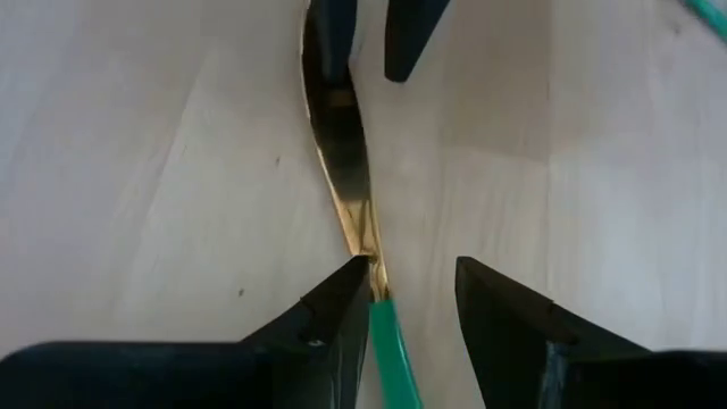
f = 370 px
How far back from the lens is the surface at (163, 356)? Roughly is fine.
Approx. 3 cm
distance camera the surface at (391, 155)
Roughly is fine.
Approx. 13 cm
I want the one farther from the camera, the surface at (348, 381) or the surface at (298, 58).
The surface at (298, 58)
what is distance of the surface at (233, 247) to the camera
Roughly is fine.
Approx. 12 cm
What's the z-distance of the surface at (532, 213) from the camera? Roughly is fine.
Approx. 14 cm
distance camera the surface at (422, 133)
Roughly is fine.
Approx. 14 cm
